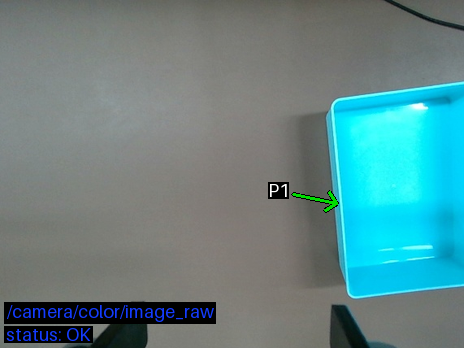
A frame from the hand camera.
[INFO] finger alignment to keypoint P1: Right by 144 mm / up by 3 mm
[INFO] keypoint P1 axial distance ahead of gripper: 384 mm
